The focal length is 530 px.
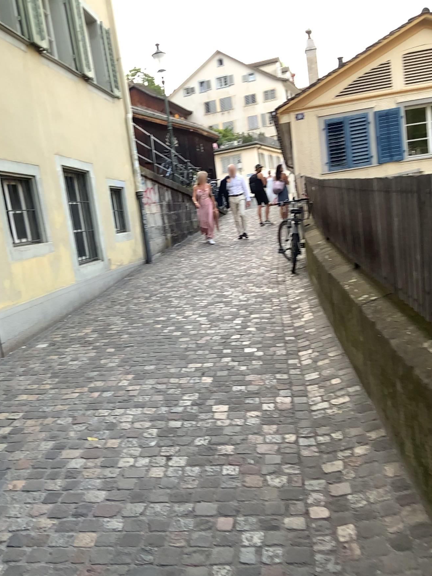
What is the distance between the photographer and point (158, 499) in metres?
2.45

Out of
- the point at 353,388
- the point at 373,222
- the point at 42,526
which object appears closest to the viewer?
the point at 42,526

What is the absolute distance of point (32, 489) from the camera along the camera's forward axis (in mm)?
2625

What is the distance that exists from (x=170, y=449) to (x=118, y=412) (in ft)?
2.17

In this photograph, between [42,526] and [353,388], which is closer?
[42,526]

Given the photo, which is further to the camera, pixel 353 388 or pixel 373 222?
pixel 353 388

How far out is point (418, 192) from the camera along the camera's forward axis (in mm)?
2110

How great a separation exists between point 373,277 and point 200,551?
6.02ft

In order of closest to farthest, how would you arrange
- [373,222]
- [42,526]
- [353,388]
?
[42,526]
[373,222]
[353,388]

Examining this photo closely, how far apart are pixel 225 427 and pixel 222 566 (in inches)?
44.2

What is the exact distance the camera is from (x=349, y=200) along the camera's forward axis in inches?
144

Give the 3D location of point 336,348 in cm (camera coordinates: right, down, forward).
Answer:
(93, 47, 408)

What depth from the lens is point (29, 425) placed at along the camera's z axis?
336 cm

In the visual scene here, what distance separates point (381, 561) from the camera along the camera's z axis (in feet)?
6.26

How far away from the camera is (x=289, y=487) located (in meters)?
2.44

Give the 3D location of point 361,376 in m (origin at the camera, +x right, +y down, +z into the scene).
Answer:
(0.88, 0.54, 3.22)

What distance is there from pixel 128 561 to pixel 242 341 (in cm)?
273

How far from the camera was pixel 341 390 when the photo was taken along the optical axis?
331cm

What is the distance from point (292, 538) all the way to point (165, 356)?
2.51m

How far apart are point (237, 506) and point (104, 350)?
2711 millimetres

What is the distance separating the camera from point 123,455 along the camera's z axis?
2881mm

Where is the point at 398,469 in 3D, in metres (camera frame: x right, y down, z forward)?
(0.82, 0.82, 2.38)
